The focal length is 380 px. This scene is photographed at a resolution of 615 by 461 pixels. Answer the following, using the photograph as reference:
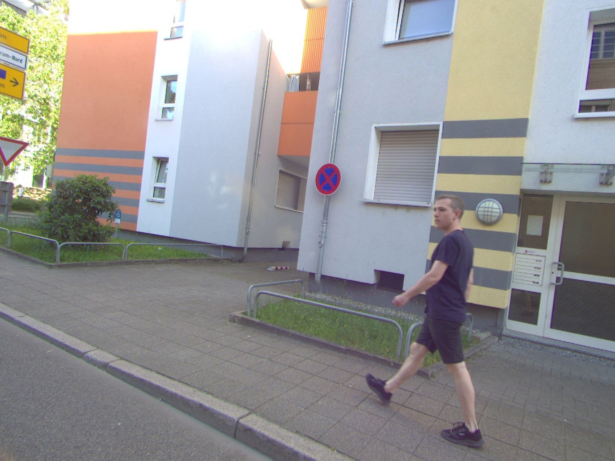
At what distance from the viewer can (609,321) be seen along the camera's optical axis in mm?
5120

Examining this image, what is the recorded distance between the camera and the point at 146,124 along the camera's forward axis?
14233 millimetres

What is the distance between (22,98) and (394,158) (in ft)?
33.0

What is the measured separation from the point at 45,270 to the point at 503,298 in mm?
8753

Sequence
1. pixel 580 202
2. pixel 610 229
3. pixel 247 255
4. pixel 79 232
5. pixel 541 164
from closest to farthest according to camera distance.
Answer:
1. pixel 541 164
2. pixel 580 202
3. pixel 610 229
4. pixel 79 232
5. pixel 247 255

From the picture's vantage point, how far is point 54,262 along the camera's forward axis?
27.9 feet

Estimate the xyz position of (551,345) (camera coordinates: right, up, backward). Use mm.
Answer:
(3511, -1591, -5212)

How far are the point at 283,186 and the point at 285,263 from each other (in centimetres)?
282

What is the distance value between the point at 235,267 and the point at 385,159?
6.04m

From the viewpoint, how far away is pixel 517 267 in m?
5.83

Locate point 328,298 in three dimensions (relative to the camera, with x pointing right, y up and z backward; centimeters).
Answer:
(40, -124, -712)

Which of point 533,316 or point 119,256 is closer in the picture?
point 533,316

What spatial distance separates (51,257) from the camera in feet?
28.5

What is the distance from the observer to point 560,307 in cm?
546

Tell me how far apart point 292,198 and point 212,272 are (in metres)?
6.18

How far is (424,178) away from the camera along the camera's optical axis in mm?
6609

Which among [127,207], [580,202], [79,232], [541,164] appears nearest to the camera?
[541,164]

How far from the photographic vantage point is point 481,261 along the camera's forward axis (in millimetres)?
2815

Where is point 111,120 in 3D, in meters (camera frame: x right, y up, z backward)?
(-7.48, 4.07, -15.14)

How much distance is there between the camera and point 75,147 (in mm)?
16130

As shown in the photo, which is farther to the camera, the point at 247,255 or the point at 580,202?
the point at 247,255

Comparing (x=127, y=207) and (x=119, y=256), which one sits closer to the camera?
(x=119, y=256)

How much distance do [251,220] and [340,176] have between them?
6.10 m
